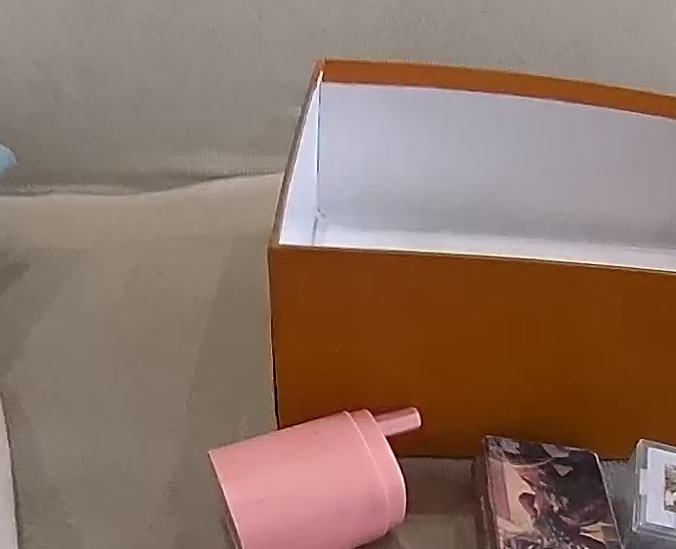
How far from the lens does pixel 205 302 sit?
431 mm

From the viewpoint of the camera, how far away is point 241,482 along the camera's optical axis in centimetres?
27.4

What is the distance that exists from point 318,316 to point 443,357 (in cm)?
5.3

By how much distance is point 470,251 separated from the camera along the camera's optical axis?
472 millimetres

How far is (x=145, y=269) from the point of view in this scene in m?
0.461

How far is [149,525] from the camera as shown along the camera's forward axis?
306 millimetres

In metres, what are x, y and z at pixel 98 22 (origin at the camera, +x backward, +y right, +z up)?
(-0.552, -0.198, 0.208)

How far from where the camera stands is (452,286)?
0.270 metres

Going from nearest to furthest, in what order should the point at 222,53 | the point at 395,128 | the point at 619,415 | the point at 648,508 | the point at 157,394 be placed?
the point at 648,508 → the point at 619,415 → the point at 157,394 → the point at 395,128 → the point at 222,53

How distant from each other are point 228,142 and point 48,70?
0.168 metres

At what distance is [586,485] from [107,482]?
0.220m

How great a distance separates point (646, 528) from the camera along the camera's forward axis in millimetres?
251

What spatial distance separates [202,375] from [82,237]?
0.177 metres

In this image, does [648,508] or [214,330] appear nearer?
[648,508]

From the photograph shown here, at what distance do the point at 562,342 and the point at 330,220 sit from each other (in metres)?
0.229

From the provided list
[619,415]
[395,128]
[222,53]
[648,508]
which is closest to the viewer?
[648,508]

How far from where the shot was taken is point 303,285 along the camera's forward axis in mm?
274

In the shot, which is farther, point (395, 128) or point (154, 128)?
point (154, 128)

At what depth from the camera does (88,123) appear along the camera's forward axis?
0.572 meters

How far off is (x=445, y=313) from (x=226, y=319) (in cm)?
17.5

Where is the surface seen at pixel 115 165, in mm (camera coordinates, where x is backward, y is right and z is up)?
(-581, -183, 94)

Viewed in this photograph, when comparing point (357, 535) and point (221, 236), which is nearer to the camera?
point (357, 535)

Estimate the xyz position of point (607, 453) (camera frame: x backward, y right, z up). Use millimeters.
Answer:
(-322, 127, -83)
